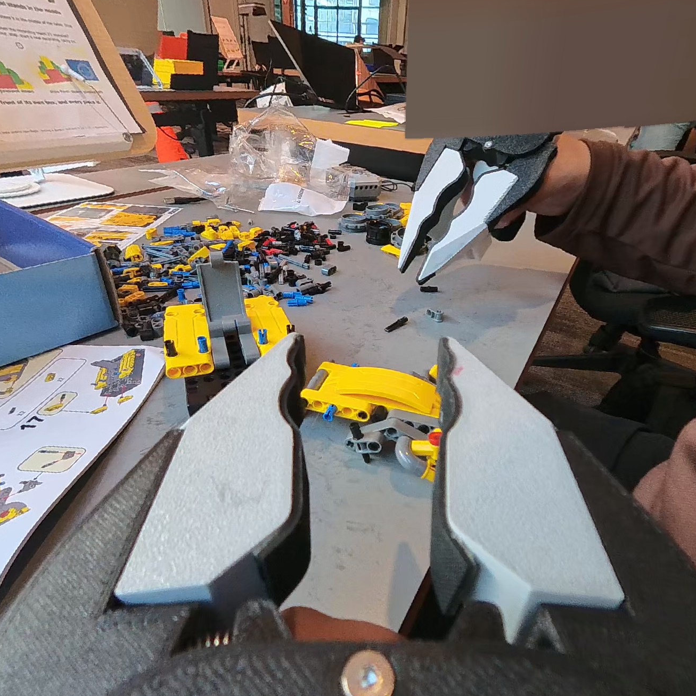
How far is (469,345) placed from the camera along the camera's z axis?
318 mm

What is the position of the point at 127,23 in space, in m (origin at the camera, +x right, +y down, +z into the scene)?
(-0.861, -1.279, 1.862)

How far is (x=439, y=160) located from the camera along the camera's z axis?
1.144 ft

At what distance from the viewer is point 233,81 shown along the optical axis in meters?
5.122

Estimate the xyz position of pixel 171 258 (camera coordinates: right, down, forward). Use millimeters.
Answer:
(-163, -83, 422)

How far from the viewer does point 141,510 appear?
7.5 cm

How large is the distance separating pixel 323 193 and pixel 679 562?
0.624 meters

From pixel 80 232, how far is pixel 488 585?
55.7cm

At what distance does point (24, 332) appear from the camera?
275mm

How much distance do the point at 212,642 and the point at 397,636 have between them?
105 millimetres

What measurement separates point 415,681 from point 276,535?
0.101ft

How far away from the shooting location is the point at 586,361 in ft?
4.189

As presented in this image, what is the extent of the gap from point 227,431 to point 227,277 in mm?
190

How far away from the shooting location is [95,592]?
0.062m

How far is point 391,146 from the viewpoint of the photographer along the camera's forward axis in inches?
32.08

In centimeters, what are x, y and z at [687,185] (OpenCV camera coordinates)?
(28.7, -13.7, 35.5)

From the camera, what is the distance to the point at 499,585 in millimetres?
61
